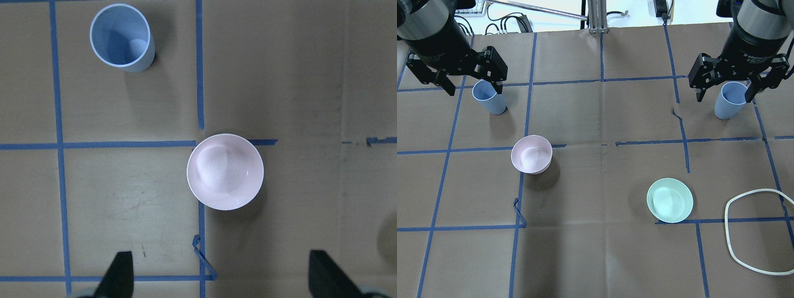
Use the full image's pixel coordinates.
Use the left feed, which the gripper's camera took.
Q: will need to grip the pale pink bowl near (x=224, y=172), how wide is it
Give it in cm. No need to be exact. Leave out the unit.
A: 12
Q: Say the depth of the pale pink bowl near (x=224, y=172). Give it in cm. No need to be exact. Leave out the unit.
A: 48
